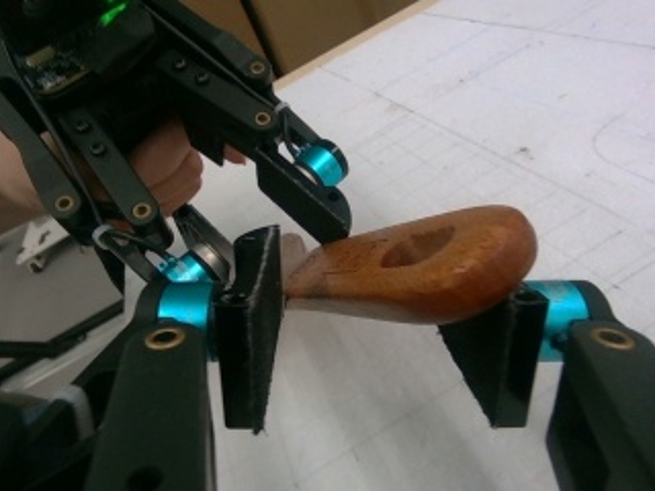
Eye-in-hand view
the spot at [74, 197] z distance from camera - 12.9 centimetres
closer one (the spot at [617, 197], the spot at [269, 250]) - The spot at [269, 250]
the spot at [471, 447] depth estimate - 15.2 centimetres
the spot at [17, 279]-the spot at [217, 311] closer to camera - The spot at [217, 311]
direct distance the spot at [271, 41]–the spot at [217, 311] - 188.2 centimetres
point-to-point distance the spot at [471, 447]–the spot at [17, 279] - 250.6 centimetres
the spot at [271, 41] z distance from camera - 175.9 centimetres
